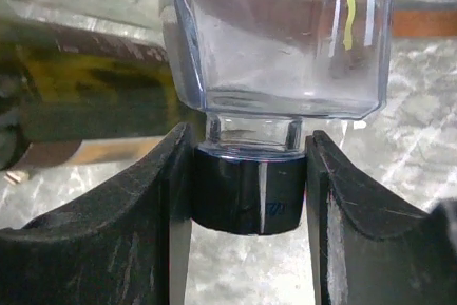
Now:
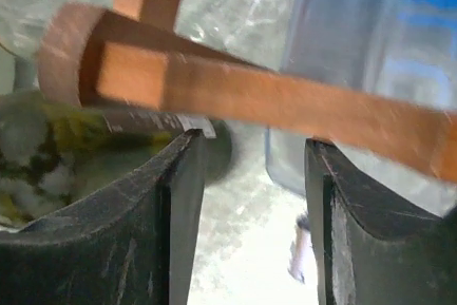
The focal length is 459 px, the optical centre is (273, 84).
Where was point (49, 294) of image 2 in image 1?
on the gripper
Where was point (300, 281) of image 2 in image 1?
hidden
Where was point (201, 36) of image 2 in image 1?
out of view
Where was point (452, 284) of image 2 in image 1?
on the gripper
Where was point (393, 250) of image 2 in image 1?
on the gripper
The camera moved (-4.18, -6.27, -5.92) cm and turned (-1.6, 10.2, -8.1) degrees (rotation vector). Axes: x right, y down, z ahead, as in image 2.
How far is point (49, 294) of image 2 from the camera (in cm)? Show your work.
Same point in image 1: it moves with the camera, so can't triangulate
Depth ≈ 5.2 cm
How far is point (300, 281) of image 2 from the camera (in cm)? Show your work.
Same point in image 1: hidden, so can't triangulate
Depth ≈ 36.6 cm
